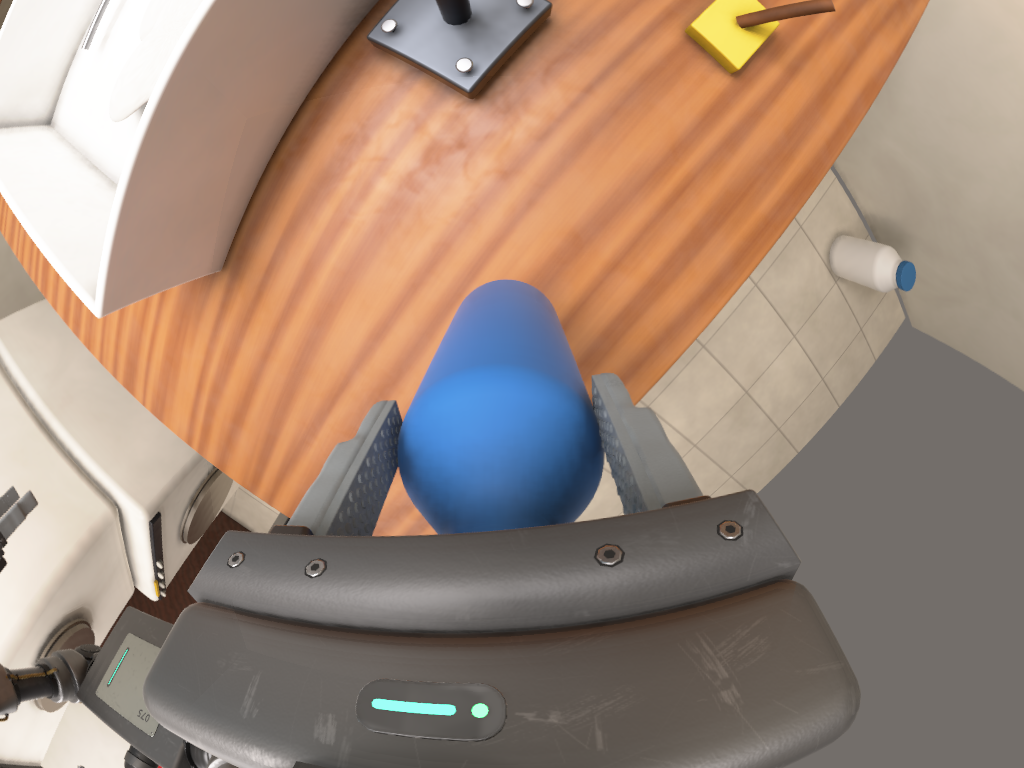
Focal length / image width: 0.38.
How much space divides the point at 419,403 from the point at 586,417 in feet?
0.187

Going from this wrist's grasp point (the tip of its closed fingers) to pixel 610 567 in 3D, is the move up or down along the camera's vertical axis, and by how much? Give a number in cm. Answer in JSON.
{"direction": "down", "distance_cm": 1.7}

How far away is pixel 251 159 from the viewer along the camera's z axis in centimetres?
29.6

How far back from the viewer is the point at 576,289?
15.75 inches

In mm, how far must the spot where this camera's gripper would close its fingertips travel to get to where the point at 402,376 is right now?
315

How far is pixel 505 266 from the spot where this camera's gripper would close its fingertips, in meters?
0.271

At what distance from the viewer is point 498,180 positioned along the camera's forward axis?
0.352 meters

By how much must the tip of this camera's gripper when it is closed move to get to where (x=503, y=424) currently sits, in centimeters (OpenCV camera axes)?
(0.4, 0.2, -3.5)

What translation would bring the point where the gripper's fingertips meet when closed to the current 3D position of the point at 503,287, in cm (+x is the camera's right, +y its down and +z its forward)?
(0.1, -7.3, 9.7)

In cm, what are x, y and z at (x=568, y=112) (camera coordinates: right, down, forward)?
(5.6, -26.8, 32.0)

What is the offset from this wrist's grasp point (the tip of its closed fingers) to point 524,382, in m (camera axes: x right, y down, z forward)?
(0.011, -0.011, -0.027)

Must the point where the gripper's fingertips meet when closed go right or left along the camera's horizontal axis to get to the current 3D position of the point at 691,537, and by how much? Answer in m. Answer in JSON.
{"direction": "right", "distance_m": 0.035}

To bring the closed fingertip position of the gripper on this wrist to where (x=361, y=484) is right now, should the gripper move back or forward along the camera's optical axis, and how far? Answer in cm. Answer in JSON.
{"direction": "back", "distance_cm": 4.3}

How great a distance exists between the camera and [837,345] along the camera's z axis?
4.381 feet

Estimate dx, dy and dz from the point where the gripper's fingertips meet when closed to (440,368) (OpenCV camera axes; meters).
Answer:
(-0.020, -0.016, -0.006)

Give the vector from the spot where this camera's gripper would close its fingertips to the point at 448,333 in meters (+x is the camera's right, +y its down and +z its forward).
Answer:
(-0.026, -0.036, 0.049)

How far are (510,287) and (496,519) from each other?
7.06 inches

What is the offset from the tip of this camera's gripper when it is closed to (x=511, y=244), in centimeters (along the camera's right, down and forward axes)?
(0.6, -15.1, 22.8)

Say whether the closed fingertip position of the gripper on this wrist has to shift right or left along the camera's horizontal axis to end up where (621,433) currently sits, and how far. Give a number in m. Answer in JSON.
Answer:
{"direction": "right", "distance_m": 0.038}
